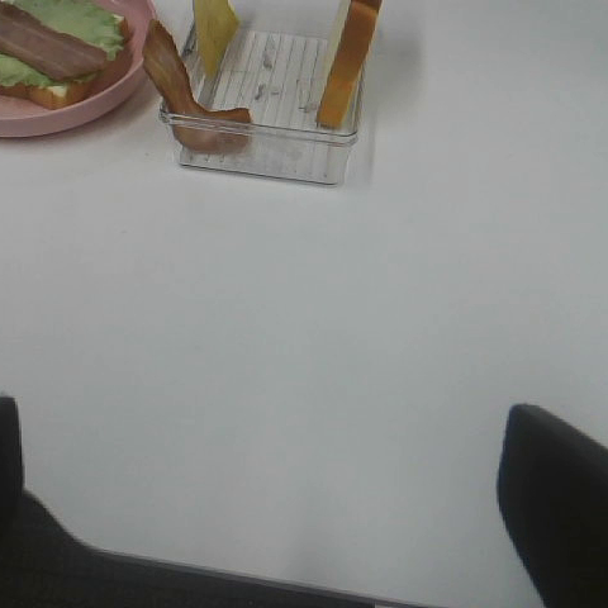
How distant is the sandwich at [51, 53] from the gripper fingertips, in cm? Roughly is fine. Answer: About 44 cm
